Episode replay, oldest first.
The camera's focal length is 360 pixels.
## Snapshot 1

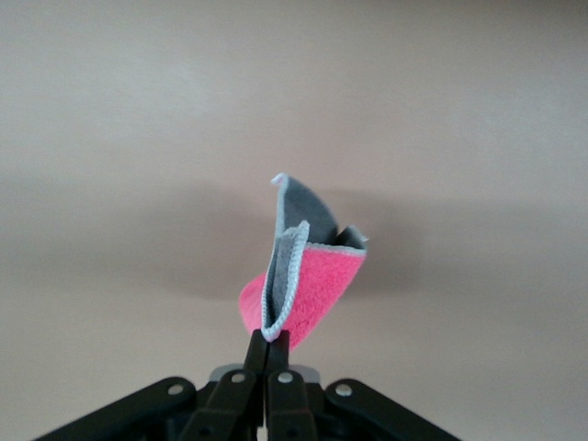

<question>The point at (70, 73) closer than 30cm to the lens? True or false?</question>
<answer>false</answer>
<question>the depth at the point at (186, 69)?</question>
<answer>42cm</answer>
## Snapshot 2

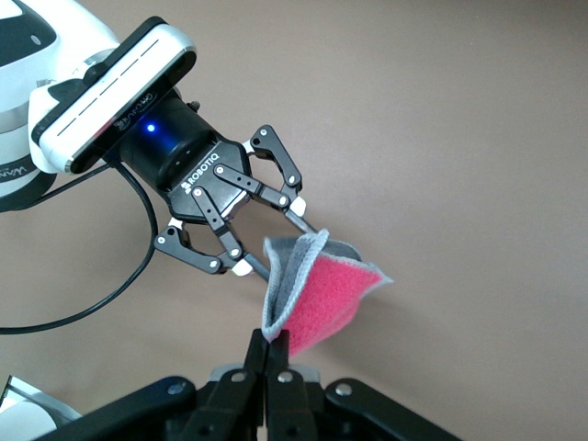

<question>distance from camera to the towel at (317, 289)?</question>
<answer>18cm</answer>
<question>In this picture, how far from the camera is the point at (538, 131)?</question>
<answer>49cm</answer>
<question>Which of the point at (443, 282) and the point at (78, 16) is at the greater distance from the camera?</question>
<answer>the point at (443, 282)</answer>
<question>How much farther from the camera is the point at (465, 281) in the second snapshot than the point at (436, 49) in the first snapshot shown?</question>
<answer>9cm</answer>
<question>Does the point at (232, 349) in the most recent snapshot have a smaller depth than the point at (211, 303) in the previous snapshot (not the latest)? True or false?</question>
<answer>false</answer>
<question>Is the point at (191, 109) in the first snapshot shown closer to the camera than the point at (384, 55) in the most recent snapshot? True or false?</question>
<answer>true</answer>
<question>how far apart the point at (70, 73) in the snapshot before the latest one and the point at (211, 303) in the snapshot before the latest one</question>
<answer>33cm</answer>
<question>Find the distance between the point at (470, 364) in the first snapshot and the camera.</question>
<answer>49cm</answer>
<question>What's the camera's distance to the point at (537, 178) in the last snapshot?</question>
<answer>49cm</answer>
